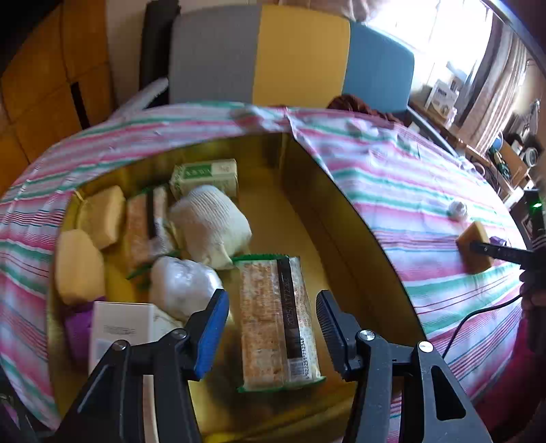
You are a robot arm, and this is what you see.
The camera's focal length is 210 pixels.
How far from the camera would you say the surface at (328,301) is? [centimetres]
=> Depth: 9.5 centimetres.
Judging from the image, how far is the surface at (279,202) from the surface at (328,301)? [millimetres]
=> About 160 millimetres, straight-line.
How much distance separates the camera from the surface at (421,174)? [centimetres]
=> Somewhere near 34.4 centimetres.
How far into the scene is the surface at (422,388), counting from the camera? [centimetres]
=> 4.1 centimetres.
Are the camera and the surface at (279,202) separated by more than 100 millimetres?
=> yes
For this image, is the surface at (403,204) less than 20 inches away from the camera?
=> yes
